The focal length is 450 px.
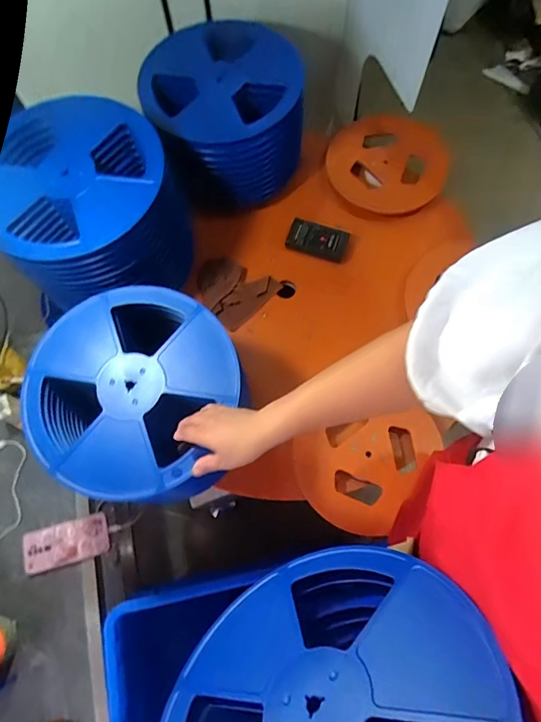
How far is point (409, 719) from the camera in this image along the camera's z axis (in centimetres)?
34.6

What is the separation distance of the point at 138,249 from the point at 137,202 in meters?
0.123

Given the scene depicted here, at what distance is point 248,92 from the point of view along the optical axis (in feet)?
2.750

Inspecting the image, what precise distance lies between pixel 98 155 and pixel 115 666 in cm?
85.8

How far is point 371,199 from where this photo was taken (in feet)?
3.163

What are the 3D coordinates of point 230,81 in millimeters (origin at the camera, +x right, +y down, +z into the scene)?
(-75, -529, 849)

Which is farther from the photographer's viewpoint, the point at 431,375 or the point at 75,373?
the point at 75,373

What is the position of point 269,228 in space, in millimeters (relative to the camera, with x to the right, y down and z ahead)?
(-3, -286, 965)

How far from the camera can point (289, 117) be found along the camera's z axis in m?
0.851

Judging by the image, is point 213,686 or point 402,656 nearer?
point 402,656

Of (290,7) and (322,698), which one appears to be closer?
(322,698)

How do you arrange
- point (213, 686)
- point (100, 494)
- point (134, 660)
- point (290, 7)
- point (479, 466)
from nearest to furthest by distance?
point (479, 466) → point (213, 686) → point (100, 494) → point (134, 660) → point (290, 7)

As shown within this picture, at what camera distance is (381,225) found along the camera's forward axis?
37.83 inches

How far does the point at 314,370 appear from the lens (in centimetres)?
91.3

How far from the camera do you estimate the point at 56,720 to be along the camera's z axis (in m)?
0.749

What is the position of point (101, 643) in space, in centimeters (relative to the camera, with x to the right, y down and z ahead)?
(-29.5, 49.2, 78.2)

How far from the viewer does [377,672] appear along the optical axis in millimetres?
386

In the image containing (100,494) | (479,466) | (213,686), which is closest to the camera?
(479,466)

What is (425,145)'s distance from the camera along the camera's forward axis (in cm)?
98.0

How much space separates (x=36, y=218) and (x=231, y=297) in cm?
37.1

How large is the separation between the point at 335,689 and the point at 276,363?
59.1 centimetres

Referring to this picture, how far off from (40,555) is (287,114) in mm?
936

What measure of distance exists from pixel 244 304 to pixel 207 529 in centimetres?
67.7
